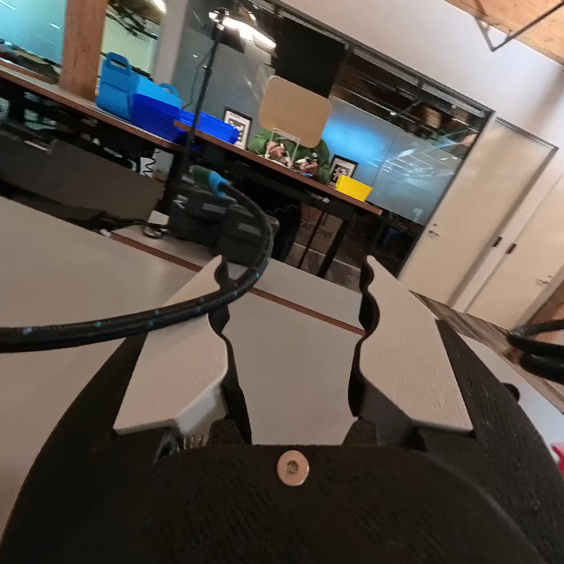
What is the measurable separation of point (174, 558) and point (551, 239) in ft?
17.122

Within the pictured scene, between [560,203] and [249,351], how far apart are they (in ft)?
16.418

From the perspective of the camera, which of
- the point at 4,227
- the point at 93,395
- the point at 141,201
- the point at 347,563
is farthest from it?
the point at 141,201

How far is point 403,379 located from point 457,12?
4407 mm

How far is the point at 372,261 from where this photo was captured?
12.2cm

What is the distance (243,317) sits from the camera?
30.1cm

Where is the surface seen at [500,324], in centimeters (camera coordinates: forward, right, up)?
(412.2, 346.3, -67.4)

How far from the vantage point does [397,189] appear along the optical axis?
3.553m

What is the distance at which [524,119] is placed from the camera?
3.096 m

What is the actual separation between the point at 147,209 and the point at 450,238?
420.4 cm

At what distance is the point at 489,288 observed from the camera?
153.80 inches

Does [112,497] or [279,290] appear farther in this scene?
[279,290]

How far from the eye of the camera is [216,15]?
1.211 metres

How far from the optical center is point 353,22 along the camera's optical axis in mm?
2919

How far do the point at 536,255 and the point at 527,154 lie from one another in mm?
1404

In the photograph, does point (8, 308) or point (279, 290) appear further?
point (279, 290)

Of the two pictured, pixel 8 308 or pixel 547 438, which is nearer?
pixel 8 308

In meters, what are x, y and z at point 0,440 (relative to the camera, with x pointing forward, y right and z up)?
(0.132, -0.129, -0.073)

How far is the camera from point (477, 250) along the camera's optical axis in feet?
12.314

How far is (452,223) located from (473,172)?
66.9 cm

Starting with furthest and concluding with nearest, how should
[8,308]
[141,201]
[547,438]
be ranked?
[141,201], [547,438], [8,308]

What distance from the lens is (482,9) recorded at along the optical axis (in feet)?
8.884

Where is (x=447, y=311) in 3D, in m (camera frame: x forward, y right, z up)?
(3.777, 2.383, -0.423)
